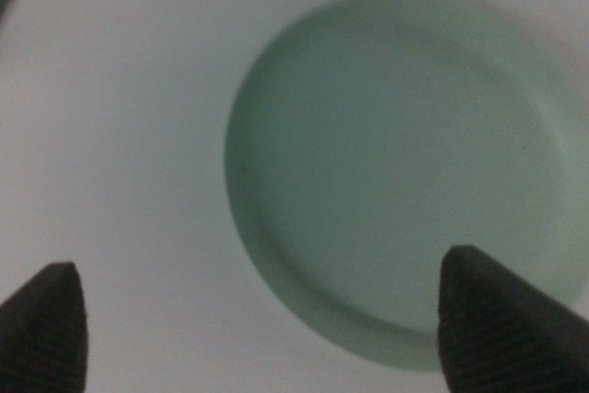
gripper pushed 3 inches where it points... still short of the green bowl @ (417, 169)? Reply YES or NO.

YES

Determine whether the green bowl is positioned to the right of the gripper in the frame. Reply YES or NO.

YES

